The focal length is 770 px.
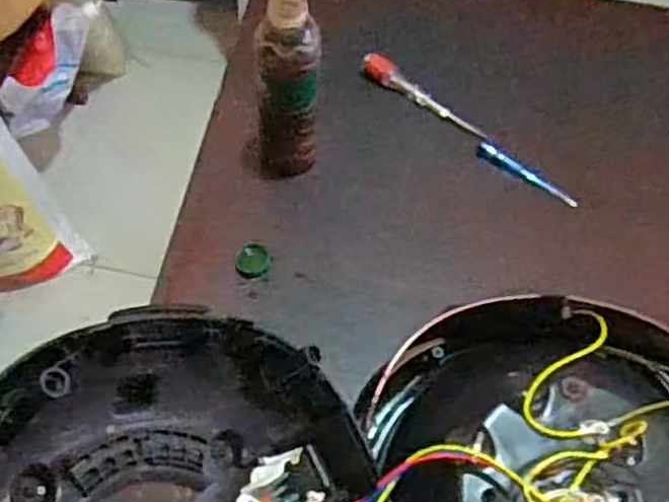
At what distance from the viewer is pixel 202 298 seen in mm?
733

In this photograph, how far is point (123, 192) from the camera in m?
1.74

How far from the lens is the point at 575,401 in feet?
1.61

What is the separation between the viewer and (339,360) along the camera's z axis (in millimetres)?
738

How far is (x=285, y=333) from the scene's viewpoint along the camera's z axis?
74.1 cm

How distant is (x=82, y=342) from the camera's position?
0.37m

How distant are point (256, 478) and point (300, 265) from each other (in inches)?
12.64

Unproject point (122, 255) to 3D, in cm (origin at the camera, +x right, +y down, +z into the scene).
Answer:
(-50.1, 1.0, 179.0)

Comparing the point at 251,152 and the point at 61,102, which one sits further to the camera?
the point at 61,102

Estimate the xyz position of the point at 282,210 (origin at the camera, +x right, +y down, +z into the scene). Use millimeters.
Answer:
(-53, -41, 776)

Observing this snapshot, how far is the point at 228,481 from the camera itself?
1.503 ft

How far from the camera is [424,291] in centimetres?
75.6

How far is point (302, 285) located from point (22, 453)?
0.41 meters

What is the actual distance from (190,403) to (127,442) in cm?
4.2

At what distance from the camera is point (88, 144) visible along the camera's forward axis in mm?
1775

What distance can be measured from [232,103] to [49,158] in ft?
3.60

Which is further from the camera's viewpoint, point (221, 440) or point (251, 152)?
point (251, 152)

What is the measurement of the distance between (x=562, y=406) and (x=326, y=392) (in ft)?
0.48

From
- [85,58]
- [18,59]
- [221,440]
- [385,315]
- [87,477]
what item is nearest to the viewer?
[87,477]

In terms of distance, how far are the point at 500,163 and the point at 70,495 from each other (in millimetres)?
563

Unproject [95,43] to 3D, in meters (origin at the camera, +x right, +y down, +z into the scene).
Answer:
(-0.511, -0.444, 1.610)

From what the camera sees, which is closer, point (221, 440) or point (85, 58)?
point (221, 440)

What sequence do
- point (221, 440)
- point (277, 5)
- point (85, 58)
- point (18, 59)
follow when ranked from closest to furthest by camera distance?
point (221, 440)
point (277, 5)
point (18, 59)
point (85, 58)
